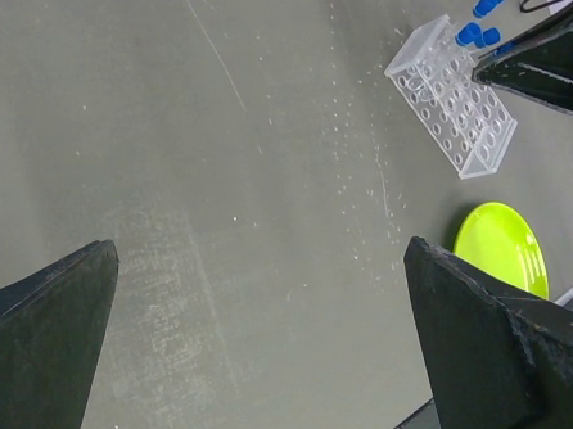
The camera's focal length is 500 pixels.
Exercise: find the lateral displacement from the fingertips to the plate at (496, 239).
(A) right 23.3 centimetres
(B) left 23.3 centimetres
A
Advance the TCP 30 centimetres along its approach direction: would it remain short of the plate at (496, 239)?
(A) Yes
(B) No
B
